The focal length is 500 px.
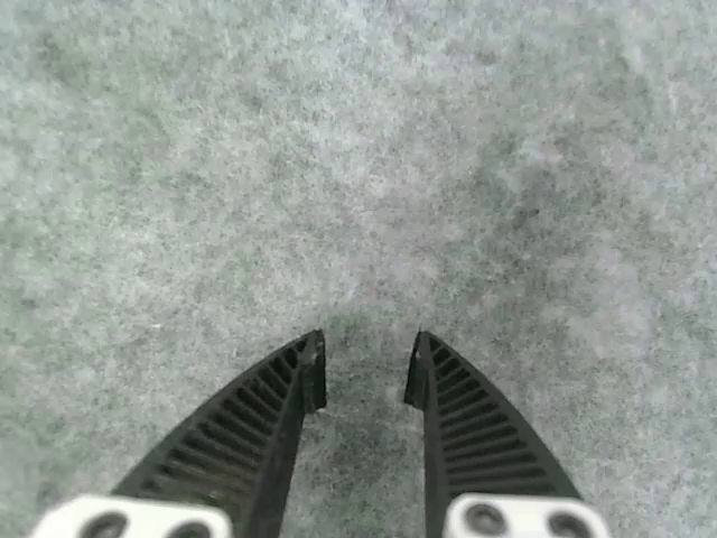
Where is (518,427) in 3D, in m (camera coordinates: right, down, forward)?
(0.028, 0.029, 0.094)

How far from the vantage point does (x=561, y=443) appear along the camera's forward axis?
14.6 cm

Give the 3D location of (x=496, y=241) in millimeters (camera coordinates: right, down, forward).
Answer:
(37, -8, 145)

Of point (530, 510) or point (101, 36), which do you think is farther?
point (101, 36)

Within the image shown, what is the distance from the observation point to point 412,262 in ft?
0.461

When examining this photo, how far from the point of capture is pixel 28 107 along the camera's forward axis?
0.127 meters

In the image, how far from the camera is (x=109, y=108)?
0.130 metres

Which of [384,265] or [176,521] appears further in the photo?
[384,265]

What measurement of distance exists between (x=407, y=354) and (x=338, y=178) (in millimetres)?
52

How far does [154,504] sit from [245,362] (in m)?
0.064

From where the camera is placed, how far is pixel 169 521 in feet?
0.215

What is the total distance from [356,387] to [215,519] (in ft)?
0.233

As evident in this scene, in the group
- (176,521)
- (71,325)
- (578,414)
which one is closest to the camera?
(176,521)

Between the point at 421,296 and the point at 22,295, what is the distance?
101 mm

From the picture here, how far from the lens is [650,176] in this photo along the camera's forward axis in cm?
15.6

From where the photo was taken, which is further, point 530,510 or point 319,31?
point 319,31

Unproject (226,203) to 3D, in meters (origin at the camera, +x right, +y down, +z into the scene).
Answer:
(-0.038, -0.017, 0.134)

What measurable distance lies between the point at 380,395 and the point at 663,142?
11.6 centimetres

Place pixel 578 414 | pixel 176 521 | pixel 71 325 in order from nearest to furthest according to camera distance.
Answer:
pixel 176 521, pixel 71 325, pixel 578 414

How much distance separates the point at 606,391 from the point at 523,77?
9.6 centimetres

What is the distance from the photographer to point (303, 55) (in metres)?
0.140

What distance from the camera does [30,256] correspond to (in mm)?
125

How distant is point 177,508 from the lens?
0.068 metres
